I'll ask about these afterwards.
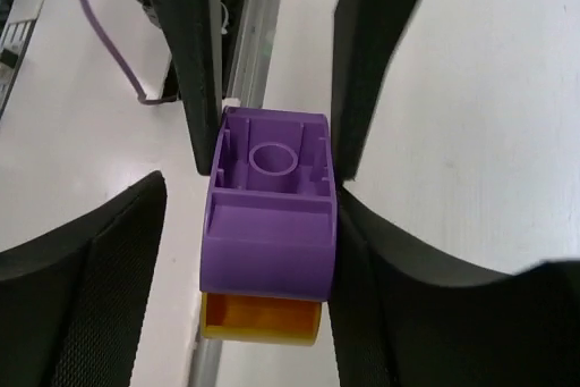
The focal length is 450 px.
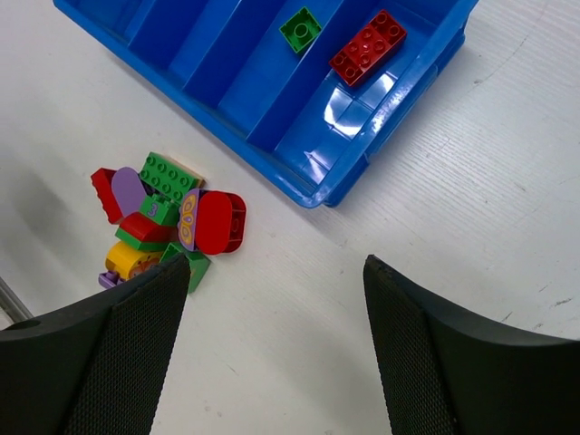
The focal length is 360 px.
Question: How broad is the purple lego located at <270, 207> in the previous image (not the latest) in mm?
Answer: Approx. 32 mm

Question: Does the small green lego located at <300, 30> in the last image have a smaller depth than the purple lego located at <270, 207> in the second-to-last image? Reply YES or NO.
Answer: NO

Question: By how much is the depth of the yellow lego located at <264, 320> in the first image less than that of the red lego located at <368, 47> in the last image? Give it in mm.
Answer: 181 mm

